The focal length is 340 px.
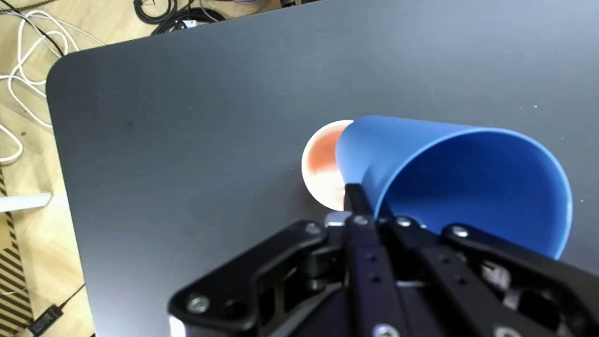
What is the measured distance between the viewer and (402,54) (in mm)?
496

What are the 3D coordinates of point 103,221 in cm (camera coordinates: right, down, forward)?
(-29.3, 7.6, 51.0)

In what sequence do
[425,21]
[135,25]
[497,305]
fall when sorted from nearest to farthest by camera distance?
[497,305] → [425,21] → [135,25]

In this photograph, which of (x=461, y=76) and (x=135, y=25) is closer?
(x=461, y=76)

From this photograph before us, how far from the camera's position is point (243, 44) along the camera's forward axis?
50.0 centimetres

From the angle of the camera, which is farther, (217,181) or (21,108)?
(21,108)

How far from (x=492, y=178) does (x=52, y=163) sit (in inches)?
59.09

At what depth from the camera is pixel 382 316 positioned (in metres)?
0.073

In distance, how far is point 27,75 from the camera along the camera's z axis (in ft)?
4.153

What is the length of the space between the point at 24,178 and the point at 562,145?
5.307ft

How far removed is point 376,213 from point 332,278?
0.033 metres

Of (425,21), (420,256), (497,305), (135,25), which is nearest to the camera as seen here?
(497,305)

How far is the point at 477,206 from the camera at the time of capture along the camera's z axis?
0.649ft

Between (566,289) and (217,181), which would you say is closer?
(566,289)

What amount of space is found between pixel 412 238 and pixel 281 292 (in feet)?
0.156

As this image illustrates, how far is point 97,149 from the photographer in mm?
508

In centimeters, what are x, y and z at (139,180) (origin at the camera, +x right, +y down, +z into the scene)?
(-23.9, 1.5, 50.8)

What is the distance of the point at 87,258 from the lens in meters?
0.512

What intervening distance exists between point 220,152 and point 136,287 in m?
0.237

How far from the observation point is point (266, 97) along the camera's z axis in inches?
19.74

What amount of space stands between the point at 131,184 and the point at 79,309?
108.9 centimetres

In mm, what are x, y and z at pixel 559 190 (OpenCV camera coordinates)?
(116, 9, 153)

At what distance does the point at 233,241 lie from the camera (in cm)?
50.7
